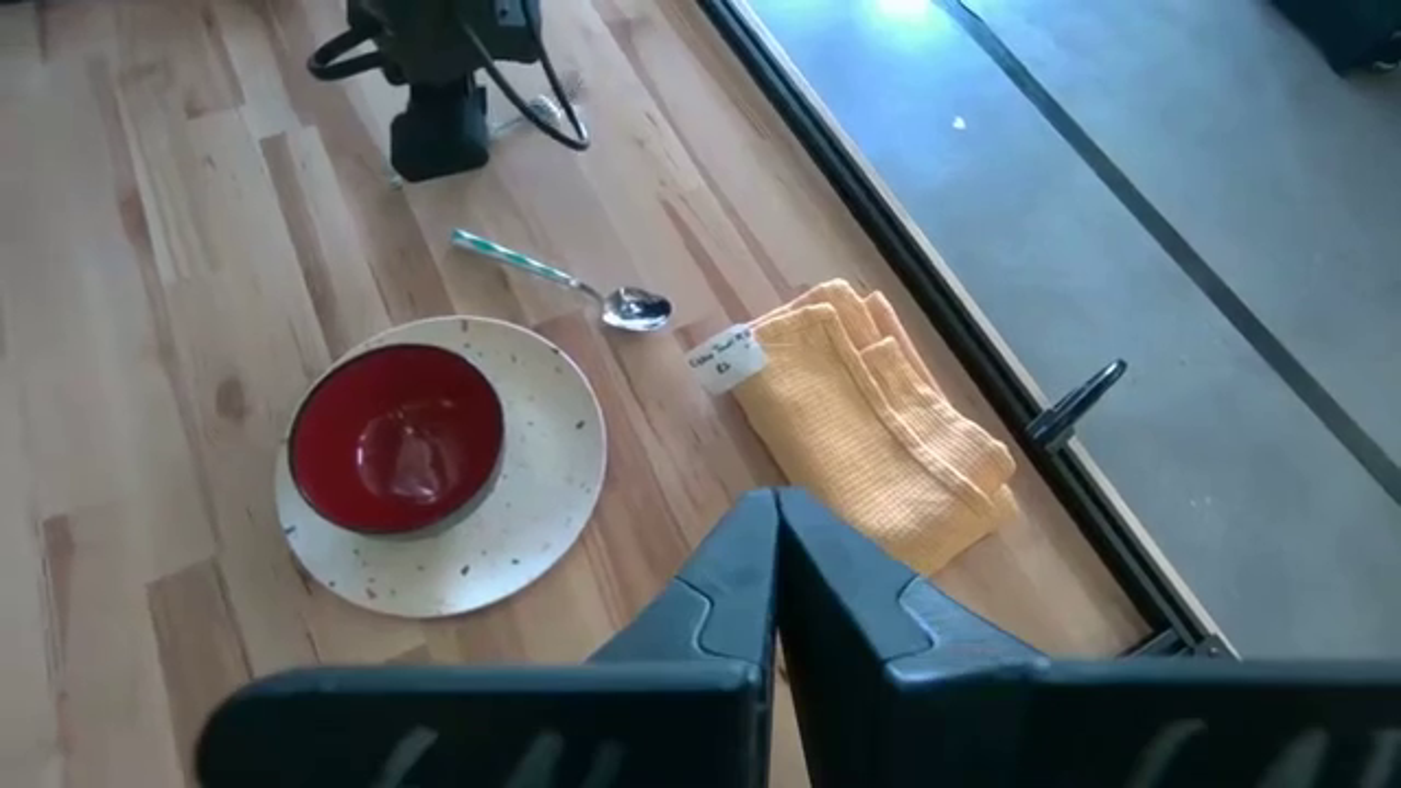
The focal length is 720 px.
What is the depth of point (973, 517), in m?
0.44
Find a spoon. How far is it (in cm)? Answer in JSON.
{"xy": [635, 307], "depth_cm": 52.3}
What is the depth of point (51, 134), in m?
0.55
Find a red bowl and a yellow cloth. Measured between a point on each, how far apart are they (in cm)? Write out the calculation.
Red bowl: at (397, 425), depth ≈ 43.4 cm
Yellow cloth: at (863, 430), depth ≈ 47.2 cm
Gap across the image ≈ 29.2 cm
Depth gap = 47.2 - 43.4 = 3.8 cm
Total distance = √(gap across the image² + depth gap²) = √(29.2² + 3.8²) = 29.4 cm
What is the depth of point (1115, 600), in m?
0.47
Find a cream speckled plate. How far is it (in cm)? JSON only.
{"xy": [445, 572], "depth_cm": 42.7}
